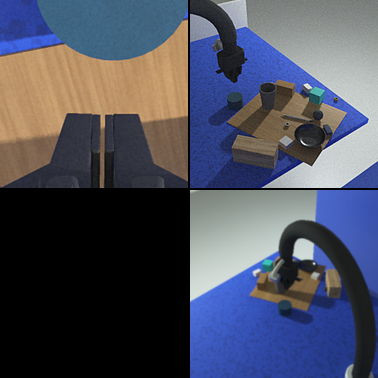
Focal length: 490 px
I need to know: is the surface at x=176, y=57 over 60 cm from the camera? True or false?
False
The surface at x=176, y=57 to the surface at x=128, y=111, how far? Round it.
4 cm
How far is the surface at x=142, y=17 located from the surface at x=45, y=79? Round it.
8 cm
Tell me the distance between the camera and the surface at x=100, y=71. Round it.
25 cm
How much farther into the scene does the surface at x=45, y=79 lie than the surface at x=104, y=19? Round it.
6 cm
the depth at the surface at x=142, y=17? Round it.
19 cm
